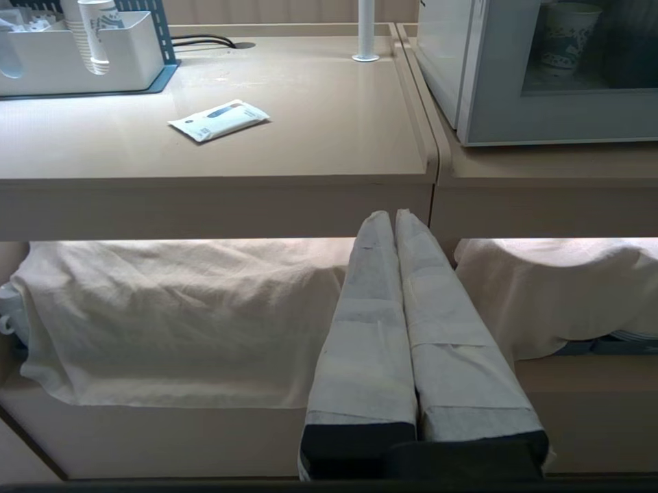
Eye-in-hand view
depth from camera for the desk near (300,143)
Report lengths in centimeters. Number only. 63.2
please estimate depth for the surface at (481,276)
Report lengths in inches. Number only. 34.9
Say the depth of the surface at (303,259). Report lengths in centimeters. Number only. 86.5
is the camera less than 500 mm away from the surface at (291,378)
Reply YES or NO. NO
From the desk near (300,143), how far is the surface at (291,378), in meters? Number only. 0.480
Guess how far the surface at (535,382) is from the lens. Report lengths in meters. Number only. 0.878
